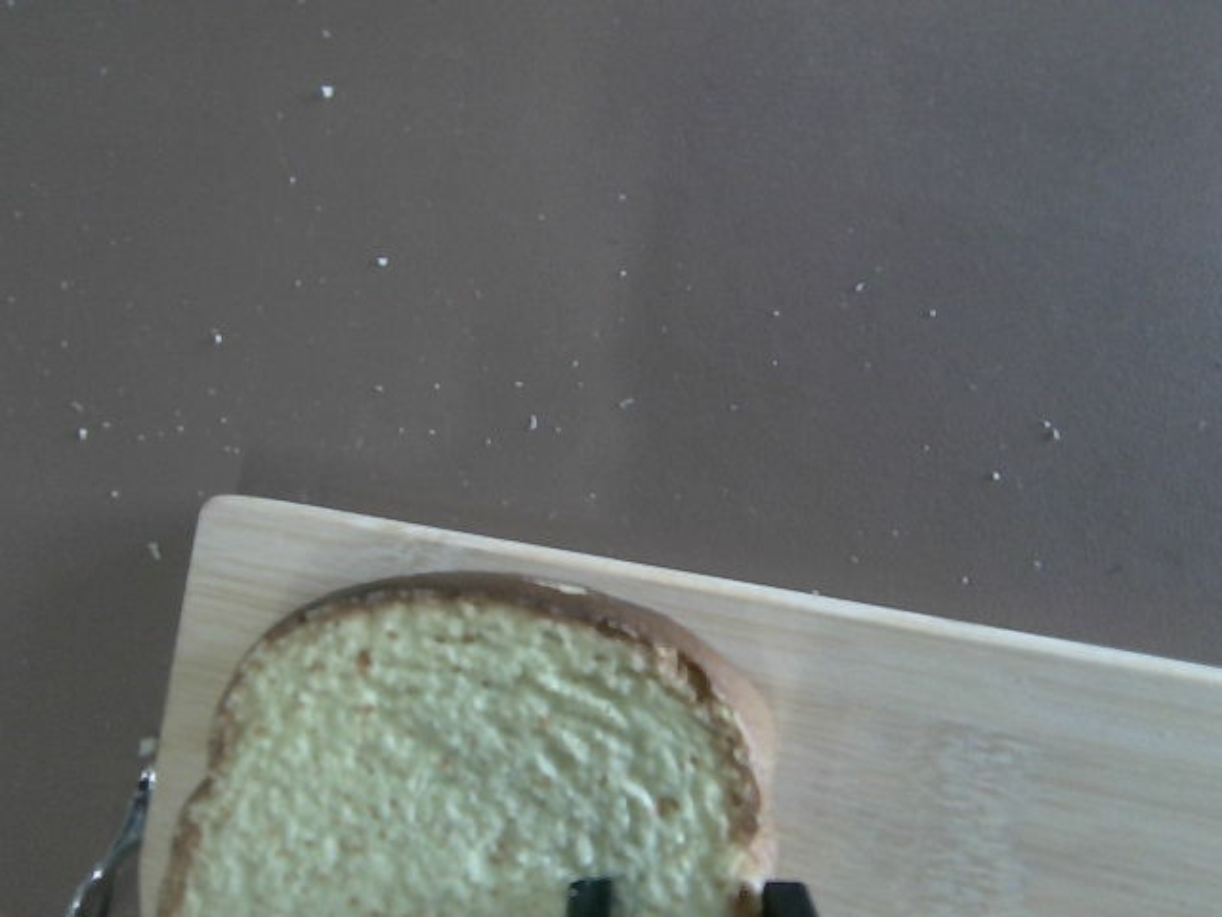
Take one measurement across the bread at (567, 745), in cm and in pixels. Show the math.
Real size ≈ 10.2 cm
Endpoints: (212, 745), (770, 745)
Size in pixels = 770 − 212 = 558 px
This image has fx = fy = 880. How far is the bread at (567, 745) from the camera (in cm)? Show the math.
Depth = focal length × real size ÷ size in pixels = 880 × 10.2 ÷ 558 = 16.1 cm
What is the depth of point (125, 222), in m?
0.214
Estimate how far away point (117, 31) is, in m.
0.217
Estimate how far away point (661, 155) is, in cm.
19.2
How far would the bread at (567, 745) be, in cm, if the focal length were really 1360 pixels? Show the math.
Depth = focal length × real size ÷ size in pixels = 1360 × 10.2 ÷ 558 = 24.9 cm
